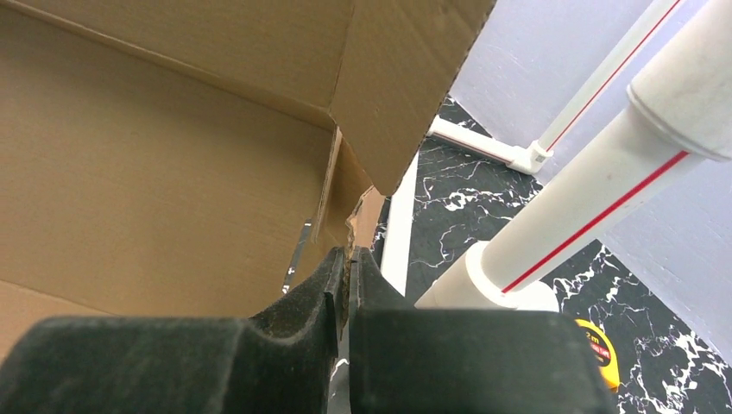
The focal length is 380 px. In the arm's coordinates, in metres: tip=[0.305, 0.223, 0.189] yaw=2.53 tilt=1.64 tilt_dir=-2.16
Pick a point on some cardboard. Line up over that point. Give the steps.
Cardboard: pixel (181, 103)
Going straight down, the gripper lands at: (278, 396)
Error right in the image: about -0.086 m
Error up in the image: about 0.075 m
Image right, in the arm's axes = (cos(yaw), sin(yaw)) = (cos(2.53), sin(2.53)) = (-0.819, 0.574)
Image up, in the arm's axes = (-sin(yaw), cos(yaw)) = (-0.574, -0.819)
Move = error right * image right + error up * image up = -0.086 * (-0.819, 0.574) + 0.075 * (-0.574, -0.819) = (0.027, -0.111) m
New position = tip + move = (0.305, 0.223) + (0.027, -0.111) = (0.332, 0.112) m
Length of the move = sqrt(0.027^2 + (-0.111)^2) = 0.114 m
Lined up before the move (within 0.02 m)? 0.114 >= 0.02, so no
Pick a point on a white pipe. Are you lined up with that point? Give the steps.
White pipe: pixel (669, 131)
Going straight down, the gripper lands at: (278, 396)
Error right in the image: about 0.060 m
Error up in the image: about -0.011 m, ignoring height (the point only appears above the landing spot because of the viewpoint)
Image right, in the arm's axes = (cos(yaw), sin(yaw)) = (cos(2.53), sin(2.53)) = (-0.819, 0.574)
Image up, in the arm's axes = (-sin(yaw), cos(yaw)) = (-0.574, -0.819)
Move = error right * image right + error up * image up = 0.060 * (-0.819, 0.574) + (-0.011) * (-0.574, -0.819) = (-0.043, 0.043) m
New position = tip + move = (0.305, 0.223) + (-0.043, 0.043) = (0.262, 0.266) m
Length of the move = sqrt((-0.043)^2 + 0.043^2) = 0.061 m
Lined up (within 0.02 m)? 0.061 >= 0.02, so no
